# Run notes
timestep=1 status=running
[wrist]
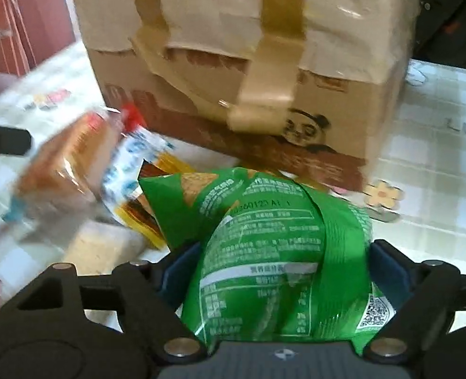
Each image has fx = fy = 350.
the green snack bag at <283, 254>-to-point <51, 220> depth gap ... 7 inches
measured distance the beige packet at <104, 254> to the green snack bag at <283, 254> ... 7 inches
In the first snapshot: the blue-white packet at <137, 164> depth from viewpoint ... 11 inches
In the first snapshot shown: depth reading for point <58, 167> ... 9 inches
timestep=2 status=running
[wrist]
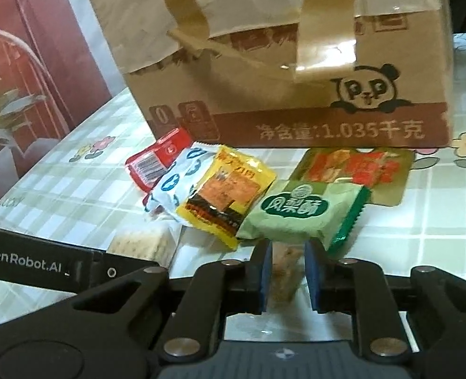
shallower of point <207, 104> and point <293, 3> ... point <293, 3>
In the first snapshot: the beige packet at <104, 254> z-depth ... 9 inches
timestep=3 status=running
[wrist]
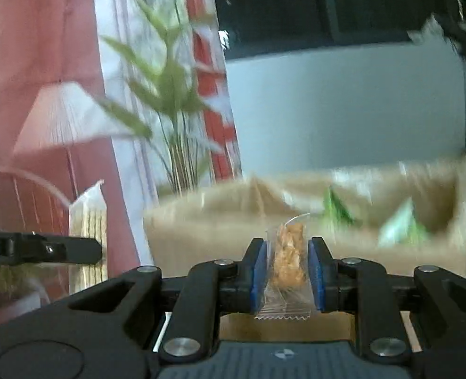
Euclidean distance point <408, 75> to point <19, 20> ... 56 inches
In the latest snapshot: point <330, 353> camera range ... 2 inches
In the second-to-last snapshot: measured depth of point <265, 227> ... 8 inches
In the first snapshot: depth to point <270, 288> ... 4 inches
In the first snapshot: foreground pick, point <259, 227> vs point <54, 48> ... point <259, 227>
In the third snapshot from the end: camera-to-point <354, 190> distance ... 10 inches
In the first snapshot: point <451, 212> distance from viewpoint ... 9 inches
